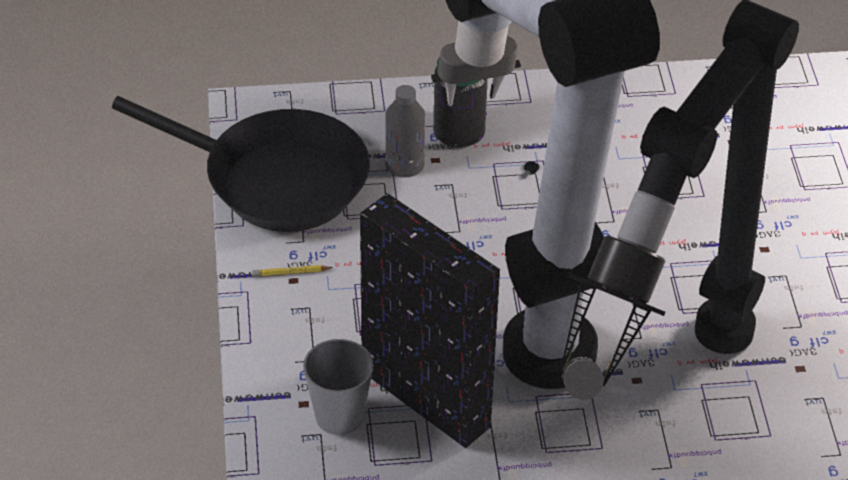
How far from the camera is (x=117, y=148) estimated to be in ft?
14.261

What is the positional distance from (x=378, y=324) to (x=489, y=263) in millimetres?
241

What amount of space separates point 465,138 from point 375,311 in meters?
0.493

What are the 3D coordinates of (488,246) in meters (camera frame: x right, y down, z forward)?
(0.093, 0.009, 3.033)

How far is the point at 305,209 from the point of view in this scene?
3074mm

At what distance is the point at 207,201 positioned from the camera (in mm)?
4243

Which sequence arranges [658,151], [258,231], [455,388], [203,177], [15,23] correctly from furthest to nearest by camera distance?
[15,23]
[203,177]
[258,231]
[455,388]
[658,151]

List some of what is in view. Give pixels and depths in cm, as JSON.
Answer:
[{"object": "pan", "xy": [277, 164], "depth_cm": 313.9}, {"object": "bottle", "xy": [583, 378], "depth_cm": 240.8}]

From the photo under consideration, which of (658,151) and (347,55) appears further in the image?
(347,55)

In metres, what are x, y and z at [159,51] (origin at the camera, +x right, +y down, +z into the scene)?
(-0.575, -0.410, 4.560)

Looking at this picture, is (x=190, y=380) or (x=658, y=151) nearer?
(x=658, y=151)

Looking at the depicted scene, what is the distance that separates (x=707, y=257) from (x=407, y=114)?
48.1cm

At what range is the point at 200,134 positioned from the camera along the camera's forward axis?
3116mm

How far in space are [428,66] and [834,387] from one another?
1860mm

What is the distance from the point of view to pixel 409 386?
9.156 ft

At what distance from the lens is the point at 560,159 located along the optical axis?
8.356 feet

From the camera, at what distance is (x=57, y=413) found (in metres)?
3.856

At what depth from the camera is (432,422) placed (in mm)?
2799
